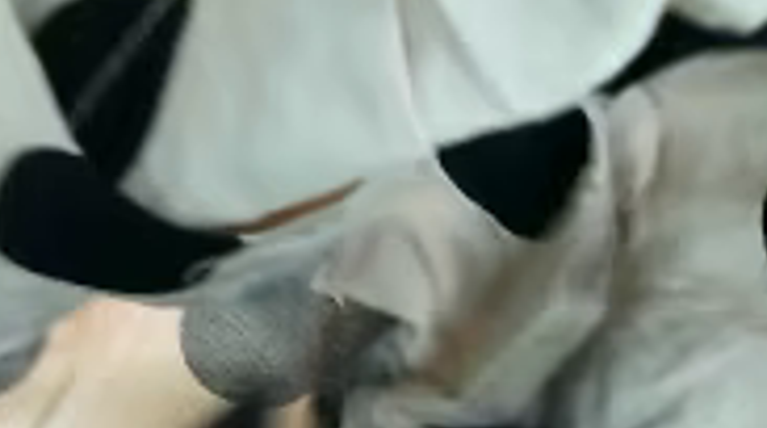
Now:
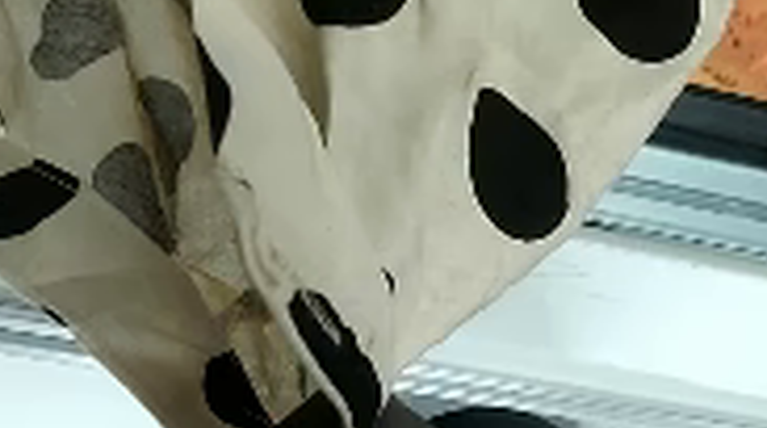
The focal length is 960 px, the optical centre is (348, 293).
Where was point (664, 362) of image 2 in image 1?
out of view
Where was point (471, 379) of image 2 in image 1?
out of view
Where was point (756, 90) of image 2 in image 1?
out of view
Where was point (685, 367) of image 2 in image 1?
out of view
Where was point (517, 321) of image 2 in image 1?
out of view
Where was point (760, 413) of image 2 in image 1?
out of view
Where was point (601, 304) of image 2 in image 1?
out of view
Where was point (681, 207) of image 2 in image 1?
out of view
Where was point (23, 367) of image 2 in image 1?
out of view
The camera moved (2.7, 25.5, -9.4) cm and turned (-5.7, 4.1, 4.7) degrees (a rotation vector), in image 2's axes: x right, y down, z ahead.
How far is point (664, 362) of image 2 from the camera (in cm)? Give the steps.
Match in image 1: out of view, so can't triangulate
Depth by eye ≈ 43.8 cm
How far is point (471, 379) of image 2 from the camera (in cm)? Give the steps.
Match in image 1: out of view, so can't triangulate
Depth by eye ≈ 44.0 cm
